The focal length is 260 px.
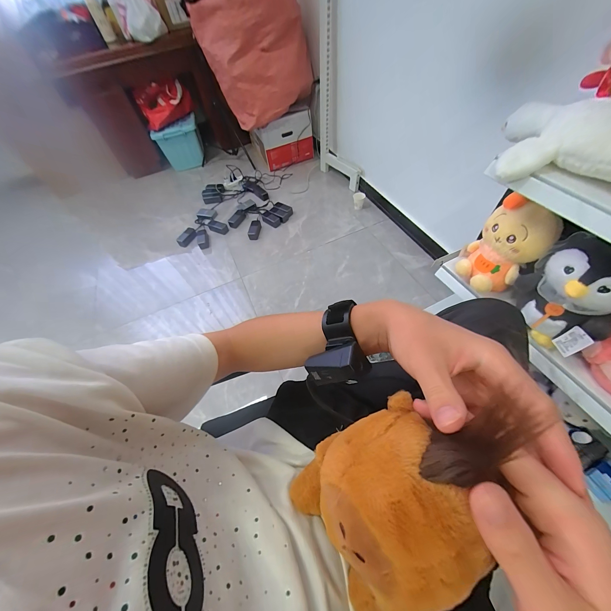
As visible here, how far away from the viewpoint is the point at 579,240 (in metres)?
0.524

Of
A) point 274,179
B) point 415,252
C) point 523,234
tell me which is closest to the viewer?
point 523,234

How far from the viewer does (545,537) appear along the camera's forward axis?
0.139 metres

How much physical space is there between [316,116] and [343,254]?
1.362 m

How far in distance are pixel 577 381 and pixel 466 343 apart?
2.066 ft

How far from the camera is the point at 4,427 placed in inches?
6.81

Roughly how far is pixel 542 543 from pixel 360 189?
202.2 cm

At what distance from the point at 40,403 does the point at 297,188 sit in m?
2.043

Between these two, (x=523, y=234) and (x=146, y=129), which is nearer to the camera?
(x=523, y=234)

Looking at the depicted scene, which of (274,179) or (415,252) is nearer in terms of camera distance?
(415,252)

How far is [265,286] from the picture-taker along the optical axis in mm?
1505

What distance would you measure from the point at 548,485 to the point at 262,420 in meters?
0.366

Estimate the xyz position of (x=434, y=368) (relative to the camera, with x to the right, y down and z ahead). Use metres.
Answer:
(0.096, 0.047, 0.193)

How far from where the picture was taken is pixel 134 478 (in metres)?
0.222

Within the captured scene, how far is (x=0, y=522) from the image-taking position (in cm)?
14.7

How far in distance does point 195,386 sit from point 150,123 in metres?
2.565

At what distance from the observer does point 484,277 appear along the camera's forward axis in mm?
662

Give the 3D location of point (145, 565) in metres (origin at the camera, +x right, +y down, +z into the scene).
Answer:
(-0.112, 0.182, 0.181)

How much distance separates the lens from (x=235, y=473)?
0.310m

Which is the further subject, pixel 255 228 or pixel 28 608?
pixel 255 228

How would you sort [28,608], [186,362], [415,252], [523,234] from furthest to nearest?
[415,252]
[523,234]
[186,362]
[28,608]

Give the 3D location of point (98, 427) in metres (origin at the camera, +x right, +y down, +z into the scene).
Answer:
(-0.184, 0.109, 0.229)

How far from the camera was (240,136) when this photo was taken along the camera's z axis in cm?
233.4
